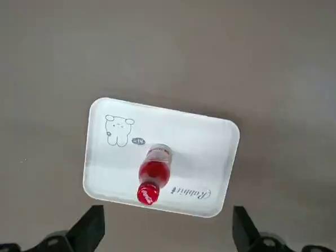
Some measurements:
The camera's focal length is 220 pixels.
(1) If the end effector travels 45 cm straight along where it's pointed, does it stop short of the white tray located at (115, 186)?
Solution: no
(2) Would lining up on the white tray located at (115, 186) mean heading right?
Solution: no
